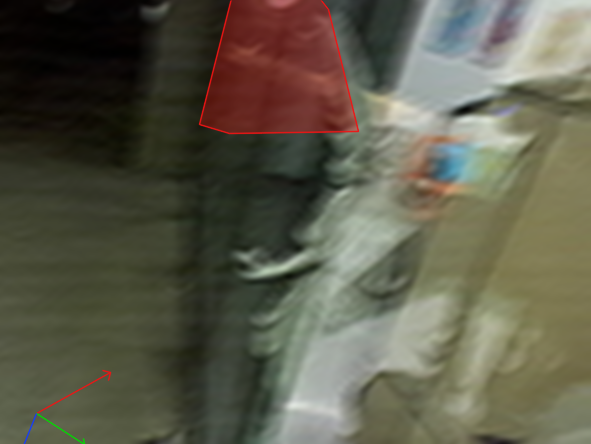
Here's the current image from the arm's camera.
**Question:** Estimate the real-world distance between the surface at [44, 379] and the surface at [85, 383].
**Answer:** That's roughly 0.14 meters.

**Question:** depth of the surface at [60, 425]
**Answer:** The surface at [60, 425] sits about 1.42 meters away.

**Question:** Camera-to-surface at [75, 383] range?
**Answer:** Roughly 1.58 meters from the viewpoint.

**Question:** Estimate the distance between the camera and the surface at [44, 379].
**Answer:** Around 1.55 meters.

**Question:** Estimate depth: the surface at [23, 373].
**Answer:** Maybe 1.55 meters.

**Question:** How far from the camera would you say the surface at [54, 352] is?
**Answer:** 1.67 meters, roughly.

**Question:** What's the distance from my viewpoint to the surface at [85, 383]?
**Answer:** Estimated at 1.59 meters.

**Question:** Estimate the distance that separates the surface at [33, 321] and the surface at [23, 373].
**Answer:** That's roughly 0.27 meters.

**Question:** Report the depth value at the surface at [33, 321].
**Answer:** I'd estimate 1.77 meters.

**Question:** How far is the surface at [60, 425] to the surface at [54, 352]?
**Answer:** roughly 0.33 meters

